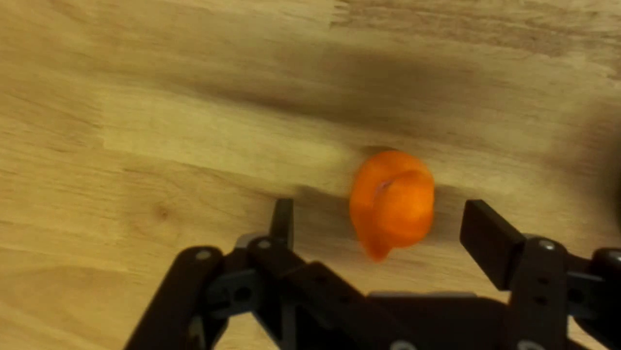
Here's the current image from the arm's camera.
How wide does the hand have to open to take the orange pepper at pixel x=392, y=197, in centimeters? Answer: My estimate is 4.1 cm.
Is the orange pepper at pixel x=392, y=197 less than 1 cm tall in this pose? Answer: no
